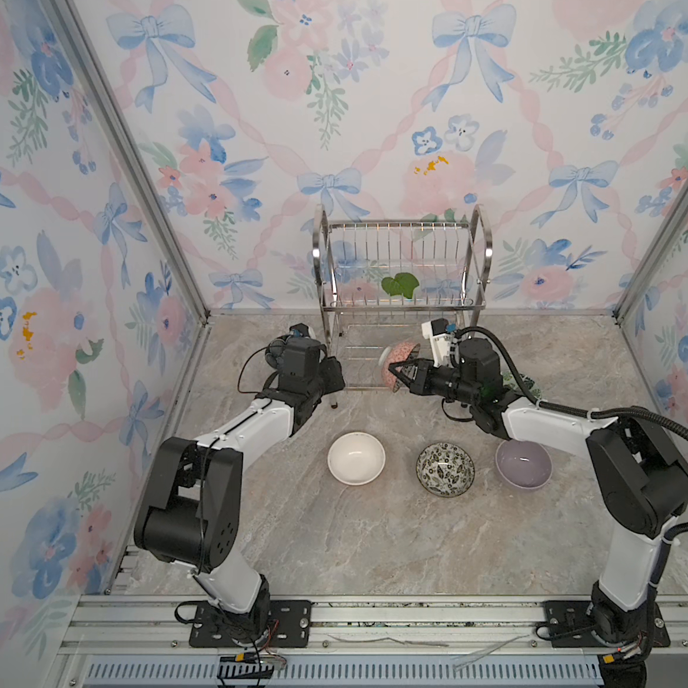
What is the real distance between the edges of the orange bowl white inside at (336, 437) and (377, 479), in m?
0.121
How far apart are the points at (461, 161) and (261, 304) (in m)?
0.663
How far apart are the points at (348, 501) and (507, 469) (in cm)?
33.5
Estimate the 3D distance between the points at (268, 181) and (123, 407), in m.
0.576
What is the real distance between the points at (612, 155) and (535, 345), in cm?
46.9
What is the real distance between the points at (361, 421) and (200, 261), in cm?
59.1
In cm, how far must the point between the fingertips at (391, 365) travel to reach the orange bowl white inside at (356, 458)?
21.4
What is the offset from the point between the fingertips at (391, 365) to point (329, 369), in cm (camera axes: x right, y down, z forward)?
-11.9, 0.7, -3.3
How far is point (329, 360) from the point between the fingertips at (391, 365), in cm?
12.5
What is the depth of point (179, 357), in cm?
116.6
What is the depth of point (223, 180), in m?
0.972
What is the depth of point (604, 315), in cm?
124.9
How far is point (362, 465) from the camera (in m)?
0.920
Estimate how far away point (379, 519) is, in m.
0.873
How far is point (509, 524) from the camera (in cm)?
86.8
